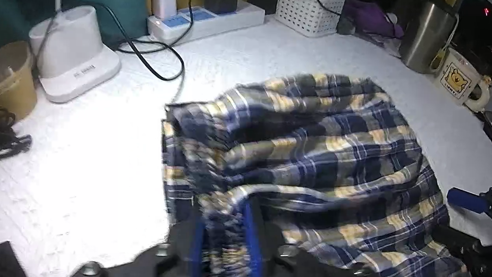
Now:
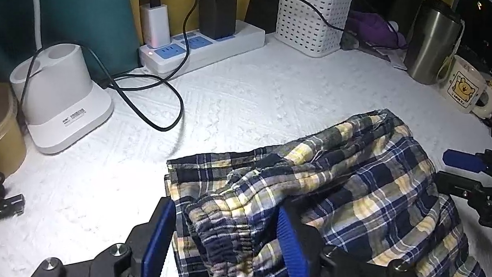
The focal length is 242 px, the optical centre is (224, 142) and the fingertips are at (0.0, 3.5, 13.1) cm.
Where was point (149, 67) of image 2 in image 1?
[155, 35]
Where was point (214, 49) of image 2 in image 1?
[216, 22]
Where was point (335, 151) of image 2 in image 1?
[308, 89]
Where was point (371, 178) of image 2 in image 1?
[346, 123]
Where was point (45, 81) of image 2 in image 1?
[61, 40]
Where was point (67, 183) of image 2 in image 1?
[73, 127]
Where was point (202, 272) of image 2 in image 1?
[187, 201]
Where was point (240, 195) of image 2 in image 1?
[217, 102]
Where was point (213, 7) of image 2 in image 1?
out of view
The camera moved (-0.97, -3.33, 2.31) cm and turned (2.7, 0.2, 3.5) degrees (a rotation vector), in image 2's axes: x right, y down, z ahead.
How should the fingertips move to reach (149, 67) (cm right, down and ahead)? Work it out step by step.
Same point in image 1: (155, 35)
Lens distortion: too large to triangulate
Depth ≈ 29.1 cm
Right of the camera ≈ -9.7 cm
Down from the camera ≈ -9.6 cm
From the fingertips = (right, down, depth) - fingertips = (-9.7, -9.6, 29.1) - (0.0, 3.5, 13.1) = (-9.7, -13.1, 16.0) cm
Between the fingers? no
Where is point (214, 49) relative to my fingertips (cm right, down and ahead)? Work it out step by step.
Same point in image 1: (216, 22)
Lens distortion: too large to triangulate
Depth ≈ 30.7 cm
Right of the camera ≈ -1.4 cm
Down from the camera ≈ -12.4 cm
From the fingertips = (right, down, depth) - fingertips = (-1.4, -12.4, 30.7) - (0.0, 3.5, 13.1) = (-1.4, -15.9, 17.6) cm
Between the fingers? no
